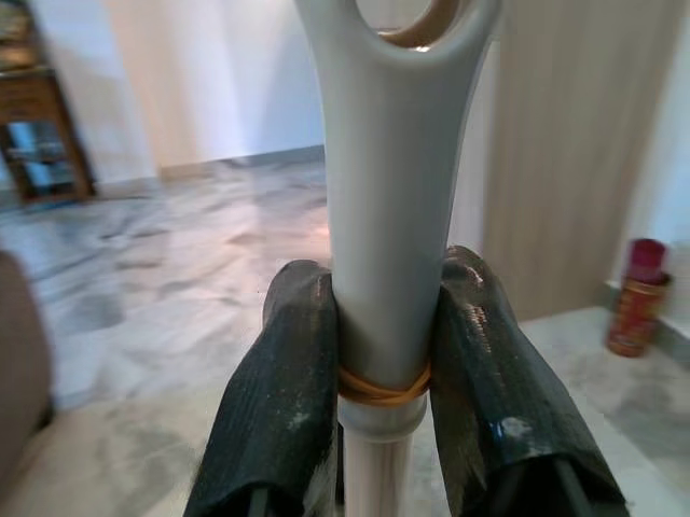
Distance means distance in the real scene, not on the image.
The spot at pixel (589, 30) and the spot at pixel (383, 329) sit about 1085 millimeters from each other.
Of the pair the spot at pixel (291, 332) and the spot at pixel (589, 30), the one farther out is the spot at pixel (589, 30).
The distance from the camera to the spot at pixel (642, 448) is 909 millimeters.
Of the spot at pixel (383, 329) and the spot at pixel (651, 248), the one with the larger depth is the spot at pixel (651, 248).
